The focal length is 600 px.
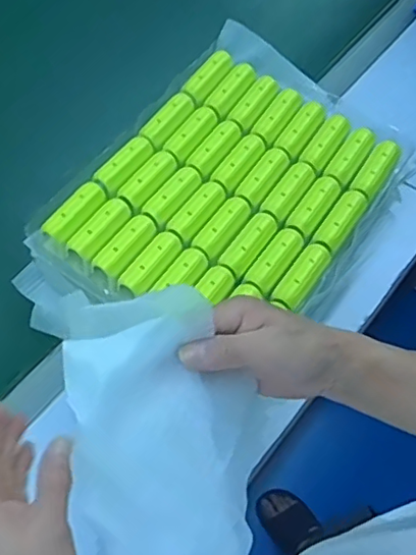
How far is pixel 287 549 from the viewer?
1.386 meters

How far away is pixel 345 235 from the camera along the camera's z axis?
0.611 metres

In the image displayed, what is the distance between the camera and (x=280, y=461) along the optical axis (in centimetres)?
142.3

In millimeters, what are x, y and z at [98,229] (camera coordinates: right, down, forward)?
(-109, -48, 590)

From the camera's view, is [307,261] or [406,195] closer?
[307,261]

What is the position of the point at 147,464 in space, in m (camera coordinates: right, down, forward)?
(-0.036, 0.112, 0.360)

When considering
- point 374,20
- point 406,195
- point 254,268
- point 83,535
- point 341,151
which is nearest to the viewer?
point 83,535

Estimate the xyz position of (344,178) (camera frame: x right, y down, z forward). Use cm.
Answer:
(14.8, -10.8, 65.7)

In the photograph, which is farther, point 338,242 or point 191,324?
point 338,242

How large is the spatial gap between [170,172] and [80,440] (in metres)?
0.367

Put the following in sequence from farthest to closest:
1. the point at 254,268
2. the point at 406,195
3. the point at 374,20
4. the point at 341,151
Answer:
the point at 374,20
the point at 406,195
the point at 341,151
the point at 254,268

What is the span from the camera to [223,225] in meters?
0.618

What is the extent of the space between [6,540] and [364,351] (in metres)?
0.272

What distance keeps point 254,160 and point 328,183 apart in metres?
0.084

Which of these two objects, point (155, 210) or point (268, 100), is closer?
point (155, 210)

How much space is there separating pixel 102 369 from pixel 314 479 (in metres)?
1.220

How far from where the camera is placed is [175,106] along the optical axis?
0.676 m

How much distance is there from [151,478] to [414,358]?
0.679ft

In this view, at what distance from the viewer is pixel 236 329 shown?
0.410 meters

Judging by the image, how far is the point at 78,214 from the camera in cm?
59.5

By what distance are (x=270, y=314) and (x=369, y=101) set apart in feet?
3.668

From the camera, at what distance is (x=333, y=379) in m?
0.440

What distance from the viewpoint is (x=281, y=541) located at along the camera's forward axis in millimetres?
1393
